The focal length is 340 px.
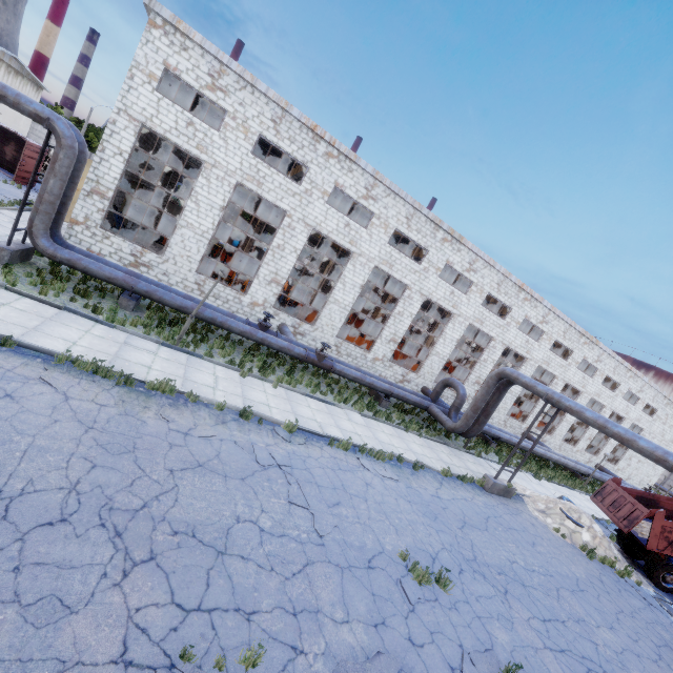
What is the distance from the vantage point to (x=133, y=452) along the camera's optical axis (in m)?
6.88

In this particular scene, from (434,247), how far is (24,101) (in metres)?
19.7

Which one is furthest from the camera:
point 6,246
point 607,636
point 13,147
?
point 13,147

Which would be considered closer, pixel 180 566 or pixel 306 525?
pixel 180 566

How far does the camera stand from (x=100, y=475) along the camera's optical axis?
19.7 feet

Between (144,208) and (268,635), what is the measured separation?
3144 cm

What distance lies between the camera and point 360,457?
11656 millimetres

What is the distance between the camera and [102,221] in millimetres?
15859

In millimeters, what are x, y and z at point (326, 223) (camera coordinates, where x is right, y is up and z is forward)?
(-565, 6393, 19031)

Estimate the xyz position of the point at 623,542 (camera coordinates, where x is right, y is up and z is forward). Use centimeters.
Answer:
(1430, -1026, 1680)

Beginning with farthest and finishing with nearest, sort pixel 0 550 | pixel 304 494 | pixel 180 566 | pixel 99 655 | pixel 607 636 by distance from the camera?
pixel 607 636 > pixel 304 494 > pixel 180 566 > pixel 0 550 > pixel 99 655

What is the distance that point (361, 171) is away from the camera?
18.7 metres

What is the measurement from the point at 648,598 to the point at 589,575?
3203mm

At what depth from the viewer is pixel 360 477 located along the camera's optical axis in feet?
34.7

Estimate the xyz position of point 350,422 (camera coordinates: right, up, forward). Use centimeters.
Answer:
(61, -369, 1451)

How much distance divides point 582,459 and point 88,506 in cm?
4358

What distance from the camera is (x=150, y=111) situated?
14992 mm

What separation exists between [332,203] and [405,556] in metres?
28.2

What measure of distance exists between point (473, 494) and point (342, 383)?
28.1 feet

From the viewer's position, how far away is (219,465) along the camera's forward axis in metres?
7.83

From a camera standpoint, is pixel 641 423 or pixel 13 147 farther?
pixel 641 423

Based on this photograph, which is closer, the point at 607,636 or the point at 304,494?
the point at 304,494

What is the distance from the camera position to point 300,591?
591 centimetres
